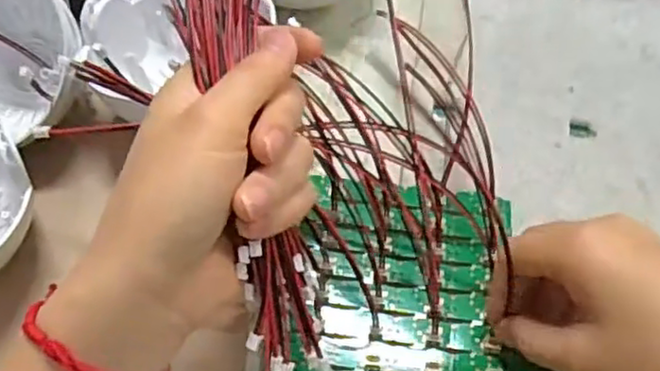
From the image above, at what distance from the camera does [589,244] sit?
281 millimetres

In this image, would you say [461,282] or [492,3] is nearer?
[461,282]

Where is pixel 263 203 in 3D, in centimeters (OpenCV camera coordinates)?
(-2.5, 0.7, 25.3)

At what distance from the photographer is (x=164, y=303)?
250 millimetres

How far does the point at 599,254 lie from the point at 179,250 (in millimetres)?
169

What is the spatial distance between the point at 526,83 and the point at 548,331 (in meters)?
0.212

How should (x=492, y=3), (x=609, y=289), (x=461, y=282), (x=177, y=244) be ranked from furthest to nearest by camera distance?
(x=492, y=3) → (x=461, y=282) → (x=609, y=289) → (x=177, y=244)

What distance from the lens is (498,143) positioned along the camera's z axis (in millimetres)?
428

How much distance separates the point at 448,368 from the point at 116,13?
0.922ft

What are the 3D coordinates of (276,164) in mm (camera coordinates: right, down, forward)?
(-21, -8, 259)

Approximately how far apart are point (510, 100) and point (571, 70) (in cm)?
5.6

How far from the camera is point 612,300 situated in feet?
0.886

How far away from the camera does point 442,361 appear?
0.343 m

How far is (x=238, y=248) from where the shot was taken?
27.0cm

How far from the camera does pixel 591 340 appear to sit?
0.902ft

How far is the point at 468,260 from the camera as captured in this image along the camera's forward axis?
37.5 cm

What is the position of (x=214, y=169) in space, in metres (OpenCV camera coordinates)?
(-0.043, -0.006, 0.248)

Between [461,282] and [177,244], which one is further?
[461,282]

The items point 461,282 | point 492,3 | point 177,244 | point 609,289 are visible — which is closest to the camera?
point 177,244

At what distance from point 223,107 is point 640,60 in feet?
1.137

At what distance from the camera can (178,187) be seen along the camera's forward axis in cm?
24.2

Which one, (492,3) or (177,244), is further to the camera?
(492,3)

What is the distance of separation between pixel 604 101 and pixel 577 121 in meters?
0.028
